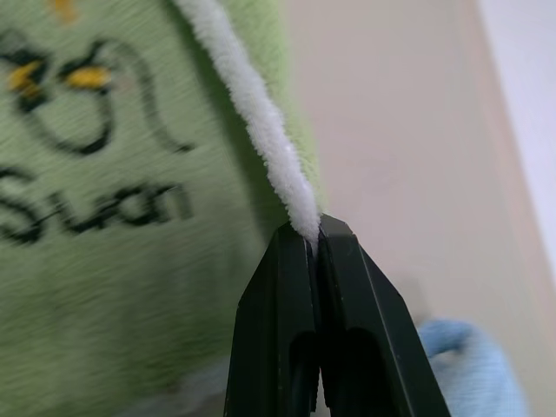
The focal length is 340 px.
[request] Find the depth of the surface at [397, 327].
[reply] The camera is 6.2 centimetres from the surface at [397, 327].
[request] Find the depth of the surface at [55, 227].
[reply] The camera is 8.3 centimetres from the surface at [55, 227].
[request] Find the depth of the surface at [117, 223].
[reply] The camera is 8.7 centimetres from the surface at [117, 223].
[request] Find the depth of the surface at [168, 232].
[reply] The camera is 9.0 centimetres from the surface at [168, 232].
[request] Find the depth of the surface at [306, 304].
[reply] The camera is 6.4 centimetres from the surface at [306, 304].
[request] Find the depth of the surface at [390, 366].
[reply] The camera is 5.6 centimetres from the surface at [390, 366].
